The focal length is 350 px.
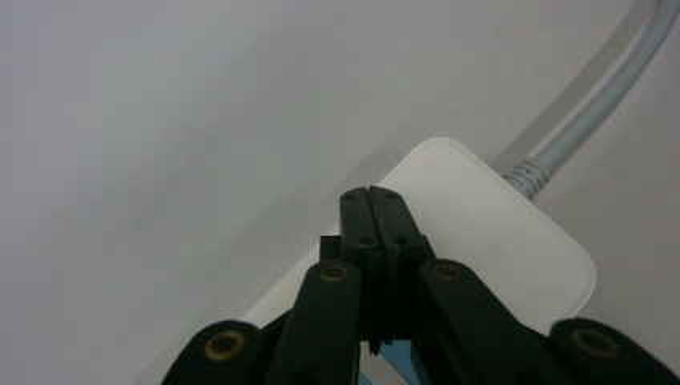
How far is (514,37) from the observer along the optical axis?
0.16 metres

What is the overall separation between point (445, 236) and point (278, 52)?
0.12 meters

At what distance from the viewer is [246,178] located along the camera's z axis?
154 millimetres

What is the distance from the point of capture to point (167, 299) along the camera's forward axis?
14.4cm

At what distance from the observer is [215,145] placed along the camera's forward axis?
159 millimetres

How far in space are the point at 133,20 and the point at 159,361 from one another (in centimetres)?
16.6

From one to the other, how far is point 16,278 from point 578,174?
0.804 feet

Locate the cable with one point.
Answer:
(592, 103)

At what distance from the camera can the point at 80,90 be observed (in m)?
0.17

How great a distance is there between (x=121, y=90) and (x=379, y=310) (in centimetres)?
16.7

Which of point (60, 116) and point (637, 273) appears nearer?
point (637, 273)

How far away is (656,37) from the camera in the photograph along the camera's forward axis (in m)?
0.16

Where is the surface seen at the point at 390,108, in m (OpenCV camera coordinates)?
(0.023, -0.038, 0.157)

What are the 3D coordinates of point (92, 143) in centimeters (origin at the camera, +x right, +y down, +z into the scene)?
(-11.8, -2.3, 16.4)

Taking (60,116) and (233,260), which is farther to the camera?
(60,116)

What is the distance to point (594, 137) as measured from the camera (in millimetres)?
147

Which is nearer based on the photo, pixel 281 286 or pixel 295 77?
pixel 281 286

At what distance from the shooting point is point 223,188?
154 millimetres
